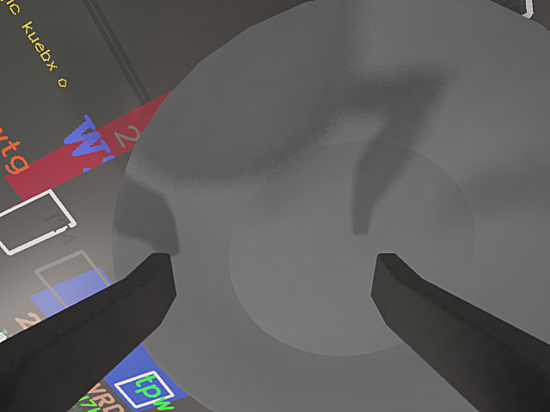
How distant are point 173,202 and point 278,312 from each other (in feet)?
0.262

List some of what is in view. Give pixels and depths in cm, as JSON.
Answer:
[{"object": "plate", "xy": [339, 187], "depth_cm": 11.3}]

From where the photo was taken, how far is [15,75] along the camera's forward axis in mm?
103

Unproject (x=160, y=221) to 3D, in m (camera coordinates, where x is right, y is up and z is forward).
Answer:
(-0.048, -0.007, 0.105)

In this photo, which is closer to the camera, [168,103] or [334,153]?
[168,103]

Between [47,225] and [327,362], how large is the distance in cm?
16.6

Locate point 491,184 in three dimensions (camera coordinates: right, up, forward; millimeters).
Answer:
(93, 9, 108)

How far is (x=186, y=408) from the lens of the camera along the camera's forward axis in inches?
6.57

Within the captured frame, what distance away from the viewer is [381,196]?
0.114 meters

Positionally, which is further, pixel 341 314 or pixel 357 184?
pixel 341 314

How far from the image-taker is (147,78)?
10.3cm

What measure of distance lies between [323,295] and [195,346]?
2.79 inches

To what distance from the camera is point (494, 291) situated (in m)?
0.124

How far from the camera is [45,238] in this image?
0.127 meters

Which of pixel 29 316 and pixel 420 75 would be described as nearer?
pixel 420 75

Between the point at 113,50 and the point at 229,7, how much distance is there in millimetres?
49

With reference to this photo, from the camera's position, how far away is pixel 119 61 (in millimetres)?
101

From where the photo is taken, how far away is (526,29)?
0.253 feet
